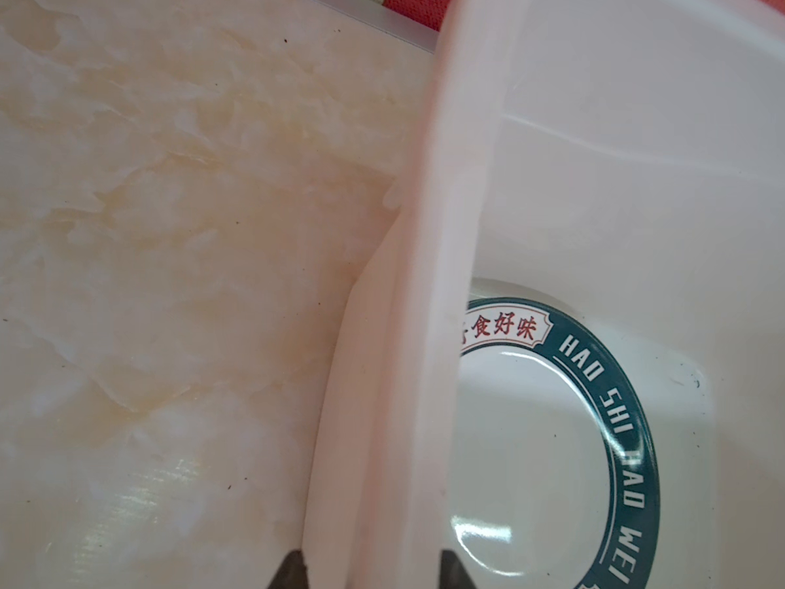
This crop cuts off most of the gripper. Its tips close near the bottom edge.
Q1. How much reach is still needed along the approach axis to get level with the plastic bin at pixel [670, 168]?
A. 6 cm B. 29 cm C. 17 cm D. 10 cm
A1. D

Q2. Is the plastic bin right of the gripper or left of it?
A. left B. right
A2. B

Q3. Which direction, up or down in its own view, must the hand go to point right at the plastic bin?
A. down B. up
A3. B

